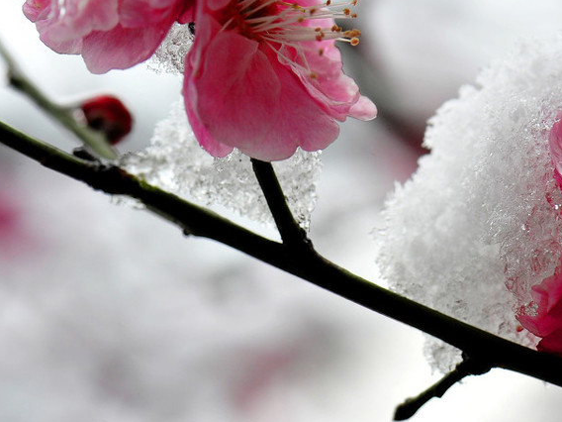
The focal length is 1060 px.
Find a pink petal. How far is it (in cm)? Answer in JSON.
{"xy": [249, 98], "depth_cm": 9.6}
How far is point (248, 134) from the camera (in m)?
0.093
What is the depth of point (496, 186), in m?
0.110
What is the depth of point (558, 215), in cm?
10.6
